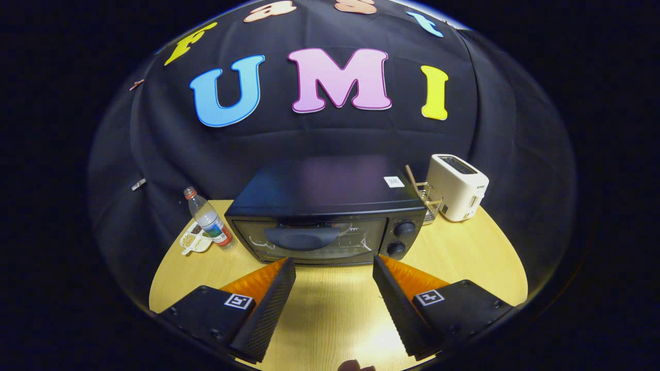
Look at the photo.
Prompt: Point to the white pop-up toaster.
Response: (x=456, y=186)

Prompt: how far away is the toaster oven @ (x=325, y=216) from the spot at pixel (x=399, y=227)
Response: 112 mm

Prompt: Is the spot at pixel (x=441, y=92) out past 1000 mm from the camera? Reply YES or NO.
Response: NO

Prompt: Any idea how far the spot at pixel (x=361, y=169) is from the spot at pixel (x=323, y=176)?
Response: 82 mm

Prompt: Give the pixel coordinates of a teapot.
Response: not found

Prompt: Find the door. Give the pixel, then the depth in mm.
Response: (x=309, y=239), 225 mm

